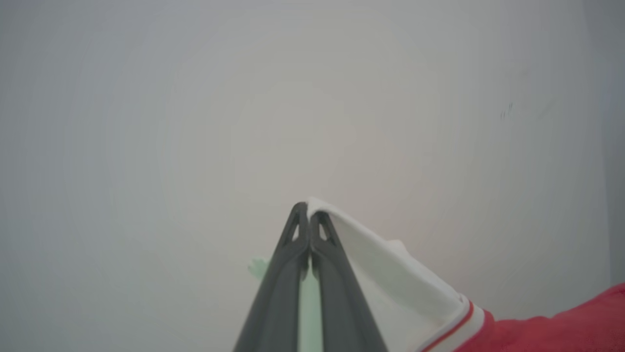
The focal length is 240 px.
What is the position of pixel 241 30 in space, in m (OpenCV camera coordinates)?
(-0.091, -0.181, 0.308)

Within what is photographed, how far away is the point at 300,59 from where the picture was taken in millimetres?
319

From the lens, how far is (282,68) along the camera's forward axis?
1.037 ft

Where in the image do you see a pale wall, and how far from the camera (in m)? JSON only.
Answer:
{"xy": [196, 121], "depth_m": 0.304}

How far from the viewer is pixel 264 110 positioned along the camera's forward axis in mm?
317

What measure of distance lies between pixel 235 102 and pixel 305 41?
125mm

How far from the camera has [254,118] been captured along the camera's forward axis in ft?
1.033

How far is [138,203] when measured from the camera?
0.973 ft

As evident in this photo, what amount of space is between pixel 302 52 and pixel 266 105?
8.7 centimetres

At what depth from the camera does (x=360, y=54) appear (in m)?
0.332

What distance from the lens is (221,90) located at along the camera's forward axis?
12.20 inches

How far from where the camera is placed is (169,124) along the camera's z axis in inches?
11.82

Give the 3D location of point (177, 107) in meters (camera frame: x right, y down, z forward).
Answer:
(-0.169, -0.079, 0.301)

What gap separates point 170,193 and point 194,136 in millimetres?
79

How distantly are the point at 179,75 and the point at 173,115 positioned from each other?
5.2cm
